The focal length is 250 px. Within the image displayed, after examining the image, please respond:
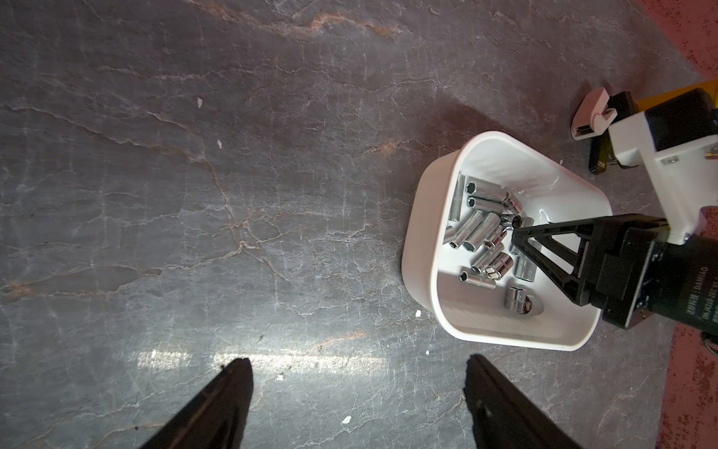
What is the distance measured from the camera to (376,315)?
248 mm

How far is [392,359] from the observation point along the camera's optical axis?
10.14 inches

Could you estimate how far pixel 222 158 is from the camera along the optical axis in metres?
0.191

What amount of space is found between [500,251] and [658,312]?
13.0 centimetres

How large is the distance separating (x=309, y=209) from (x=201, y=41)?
13.7 cm

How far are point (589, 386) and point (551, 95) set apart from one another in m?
0.423

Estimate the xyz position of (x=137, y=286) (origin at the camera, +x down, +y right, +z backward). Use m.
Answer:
(0.040, -0.152, -0.175)

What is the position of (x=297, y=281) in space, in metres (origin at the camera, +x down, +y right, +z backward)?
(0.045, -0.053, -0.217)

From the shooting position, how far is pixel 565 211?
0.322m

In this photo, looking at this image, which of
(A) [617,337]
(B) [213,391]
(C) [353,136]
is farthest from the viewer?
(A) [617,337]

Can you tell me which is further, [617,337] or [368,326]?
[617,337]

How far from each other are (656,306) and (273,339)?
286 millimetres

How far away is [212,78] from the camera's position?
0.612ft

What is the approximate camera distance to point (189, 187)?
0.604 ft

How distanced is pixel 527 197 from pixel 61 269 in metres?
0.435

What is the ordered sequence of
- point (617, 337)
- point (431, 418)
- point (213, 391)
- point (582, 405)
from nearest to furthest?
point (213, 391), point (431, 418), point (582, 405), point (617, 337)

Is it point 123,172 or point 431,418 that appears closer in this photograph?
point 123,172

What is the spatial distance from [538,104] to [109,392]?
498 mm

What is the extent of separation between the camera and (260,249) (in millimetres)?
205

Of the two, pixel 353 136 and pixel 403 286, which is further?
pixel 403 286

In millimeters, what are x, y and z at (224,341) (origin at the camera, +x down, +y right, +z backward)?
(85, -104, -197)

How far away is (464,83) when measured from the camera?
0.279 metres

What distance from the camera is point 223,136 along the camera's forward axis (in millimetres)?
191
